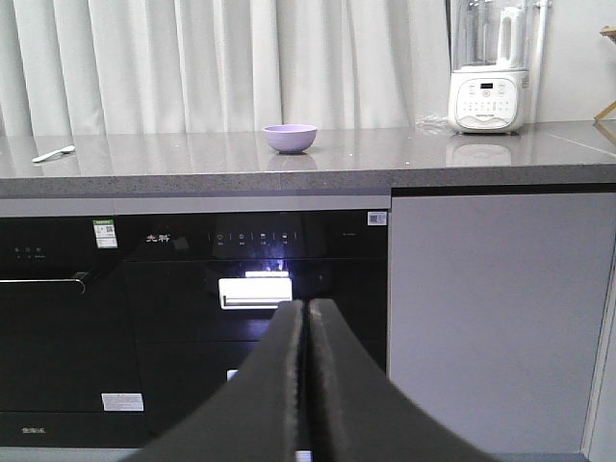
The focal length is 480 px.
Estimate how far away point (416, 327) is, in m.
1.08
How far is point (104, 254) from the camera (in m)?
1.06
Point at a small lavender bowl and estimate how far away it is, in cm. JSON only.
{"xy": [287, 139], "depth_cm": 110.8}
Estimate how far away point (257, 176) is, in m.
0.97
